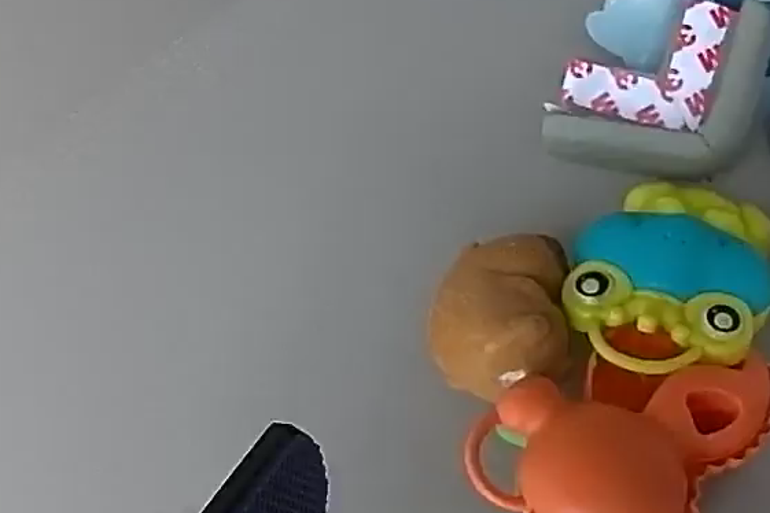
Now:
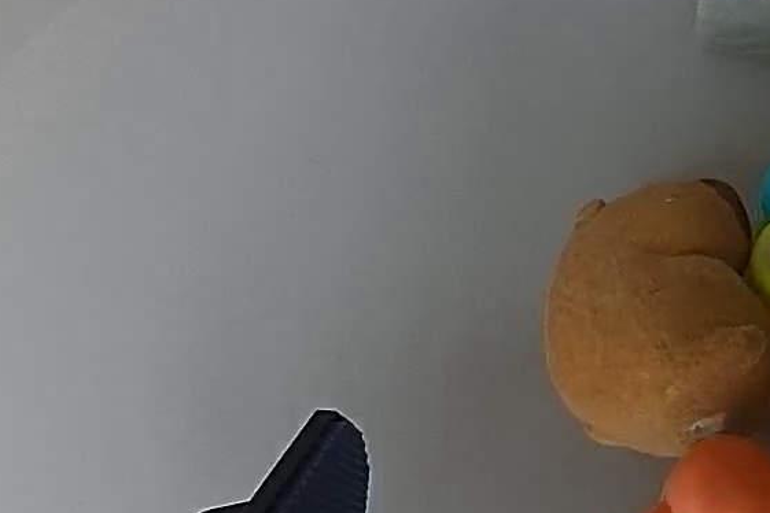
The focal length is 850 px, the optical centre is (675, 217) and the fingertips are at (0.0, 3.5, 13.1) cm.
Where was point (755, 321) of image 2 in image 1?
[544, 314]
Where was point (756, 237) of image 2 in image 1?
[568, 274]
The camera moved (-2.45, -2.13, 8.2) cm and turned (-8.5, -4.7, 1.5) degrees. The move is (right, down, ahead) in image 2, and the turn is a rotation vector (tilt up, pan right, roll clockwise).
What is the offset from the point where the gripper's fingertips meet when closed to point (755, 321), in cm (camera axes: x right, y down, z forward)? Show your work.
In image 1: (544, 314)
Lens distortion: small
With the camera's turn undone = (544, 314) rotated by (8.5, 4.7, -1.5) degrees = (616, 190)
Shift in x = 616 - 755 = -139 px
Pixels from centre = 616 - 675 = -59 px
Depth = (focal length * move right - pixels from centre * move ahead) / shift = (850 * (-2.45) - (-59) * 8.2) / (-139) = (-2082.5 - (-483.8)) / (-139) = -1598.7 / (-139) = 11.5 cm
Right of the camera = (x - centre x) * depth / focal length = (755 - 675) * 11.5 / 850 = 1.1 cm
Down from the camera = (y - centre y) * depth / focal length = (321 - 217) * 11.5 / 850 = 1.4 cm
Offset = (right, down, depth) - fingertips = (1.1, 1.4, 11.5) - (0.0, 3.5, 13.1) = (1.1, -2.1, -1.6) cm
Would closing now pinch that exact spot? no
